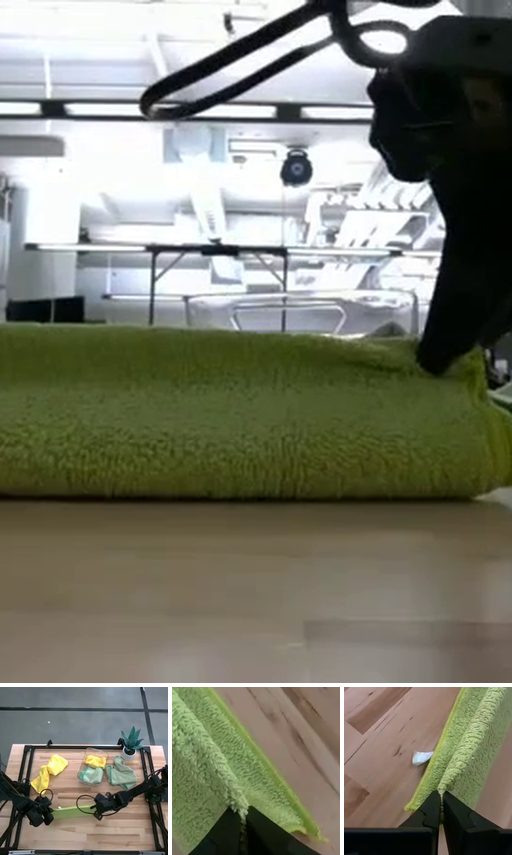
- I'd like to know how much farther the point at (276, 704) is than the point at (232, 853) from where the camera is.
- 9.9 cm
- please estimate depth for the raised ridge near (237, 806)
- 10.3 cm
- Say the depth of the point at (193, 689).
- 16.2 cm
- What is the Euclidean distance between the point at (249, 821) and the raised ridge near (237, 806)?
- 1.6 cm
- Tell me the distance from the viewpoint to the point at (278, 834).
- 7.8 cm
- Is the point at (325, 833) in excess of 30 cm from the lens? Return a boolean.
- false
